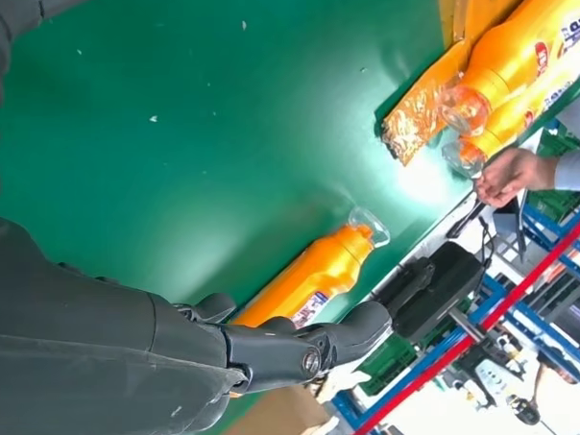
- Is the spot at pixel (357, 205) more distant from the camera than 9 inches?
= Yes.
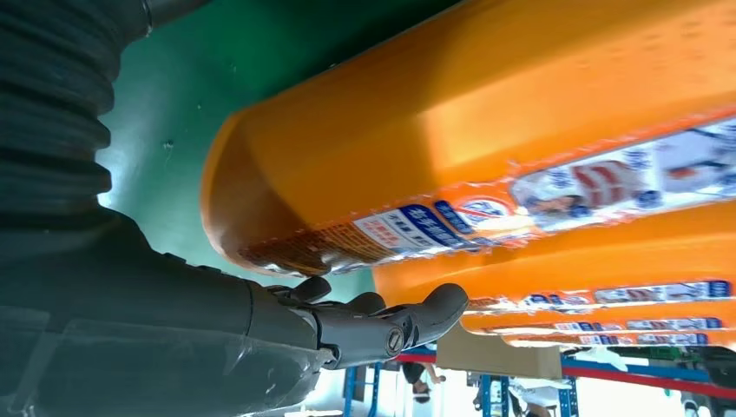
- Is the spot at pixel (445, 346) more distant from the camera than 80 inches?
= No.
